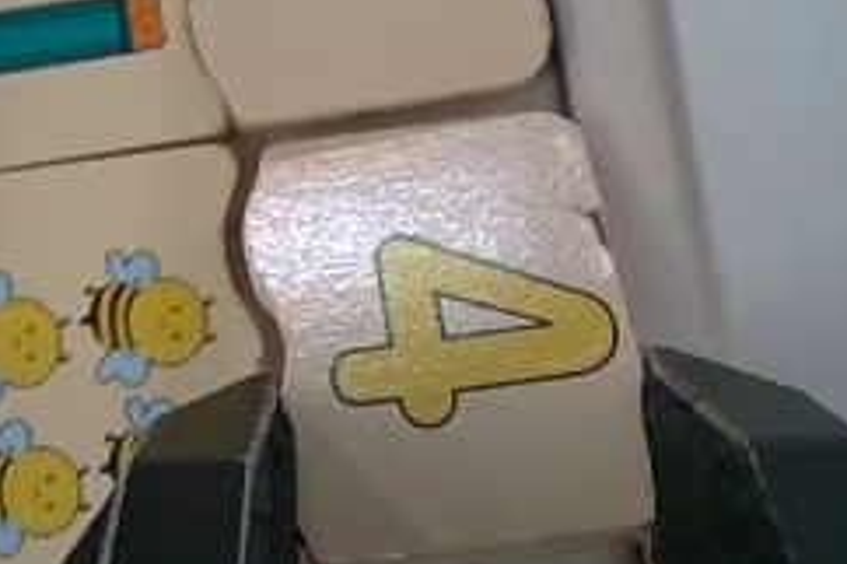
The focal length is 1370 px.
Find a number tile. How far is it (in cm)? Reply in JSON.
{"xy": [435, 274], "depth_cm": 9.9}
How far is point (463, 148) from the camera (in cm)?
10.2
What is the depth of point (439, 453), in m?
0.095
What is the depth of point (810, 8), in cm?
11.3
